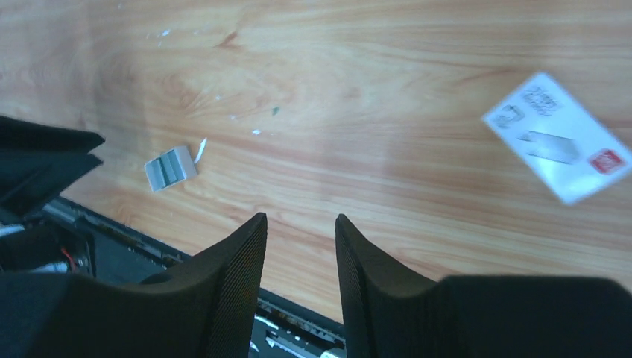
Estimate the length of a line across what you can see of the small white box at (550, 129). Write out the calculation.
Real size ≈ 5.4 cm
Edge pixels: (513, 92), (606, 186)
Apparent size = sqrt((606 - 513)^2 + (186 - 92)^2) = 132 px
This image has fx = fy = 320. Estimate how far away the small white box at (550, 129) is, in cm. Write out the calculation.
Depth = focal length * real size / apparent size = 320 * 5.4 / 132 = 13.1 cm
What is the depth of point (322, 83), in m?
0.21
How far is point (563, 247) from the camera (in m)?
0.16
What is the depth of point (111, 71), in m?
0.33
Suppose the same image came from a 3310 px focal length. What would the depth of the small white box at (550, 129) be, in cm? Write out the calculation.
Depth = focal length * real size / apparent size = 3310 * 5.4 / 132 = 135.4 cm
